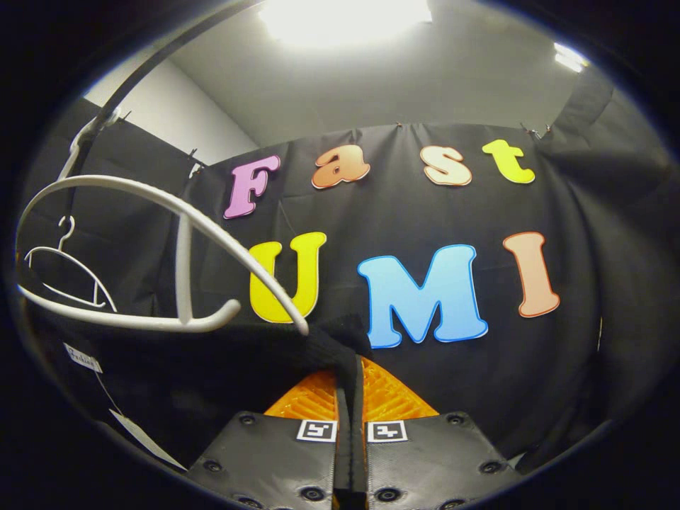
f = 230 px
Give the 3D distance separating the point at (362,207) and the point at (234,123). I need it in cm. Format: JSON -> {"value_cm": 205.3}
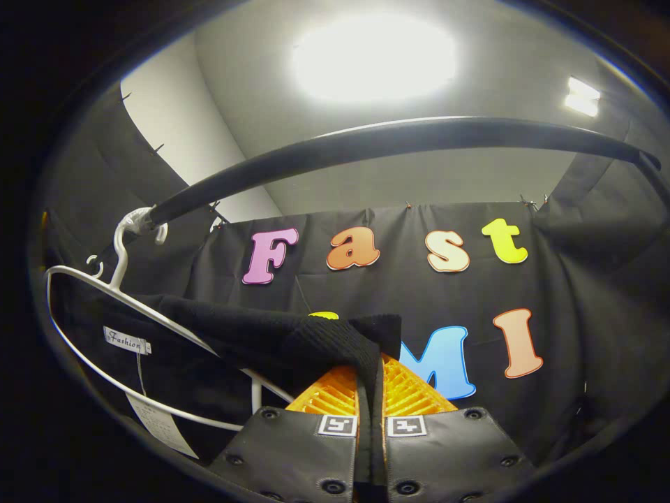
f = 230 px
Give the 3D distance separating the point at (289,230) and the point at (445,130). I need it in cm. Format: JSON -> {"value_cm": 108.2}
